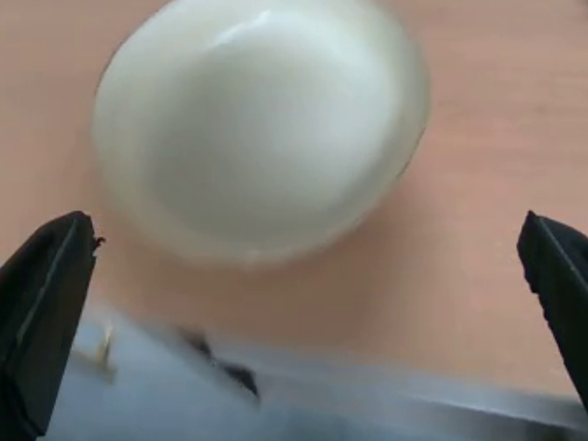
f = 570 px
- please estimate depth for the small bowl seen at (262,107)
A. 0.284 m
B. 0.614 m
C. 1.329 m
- A.
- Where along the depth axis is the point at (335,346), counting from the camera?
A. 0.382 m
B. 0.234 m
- B.
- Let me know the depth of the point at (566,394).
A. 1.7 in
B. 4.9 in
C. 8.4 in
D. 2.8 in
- C.
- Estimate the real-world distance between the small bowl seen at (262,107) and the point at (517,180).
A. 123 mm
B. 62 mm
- A.
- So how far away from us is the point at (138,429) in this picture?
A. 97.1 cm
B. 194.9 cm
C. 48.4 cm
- A.
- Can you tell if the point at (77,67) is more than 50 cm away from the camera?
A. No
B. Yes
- A.
